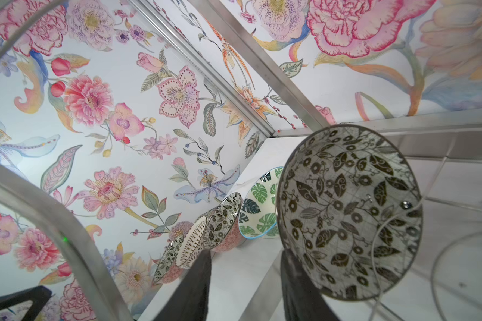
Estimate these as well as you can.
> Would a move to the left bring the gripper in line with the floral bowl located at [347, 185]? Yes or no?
No.
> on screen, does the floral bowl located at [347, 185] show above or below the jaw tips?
In the 2D image, the floral bowl located at [347, 185] is above the jaw tips.
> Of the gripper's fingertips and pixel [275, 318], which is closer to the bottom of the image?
Pixel [275, 318] is closer to the bottom edge than the gripper's fingertips.
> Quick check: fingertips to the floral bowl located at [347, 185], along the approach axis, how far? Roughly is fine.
3 inches from the fingertips.
